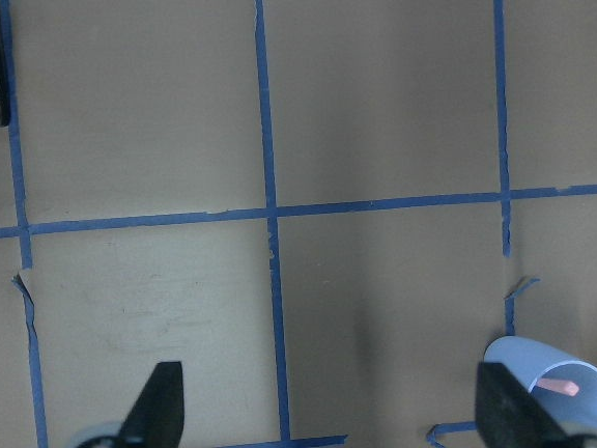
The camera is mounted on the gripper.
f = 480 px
Where does the cup at pixel (550, 387) sit laterally compared with the fingertips? Answer in a sentence.
Answer: The lateral offset of the cup at pixel (550, 387) from the gripper fingertips is 22.4 cm right.
What is the up/down distance the TCP must travel in the tool frame to align with the cup at pixel (550, 387)? Answer in a sentence.
Answer: In gripper coordinates, the vertical delta from the gripper's pointing axis to the cup at pixel (550, 387) is 14.0 cm down.
Quick one: depth of the cup at pixel (550, 387)? Answer in a sentence.
Answer: The z-distance from the camera to the cup at pixel (550, 387) is 43.3 cm.
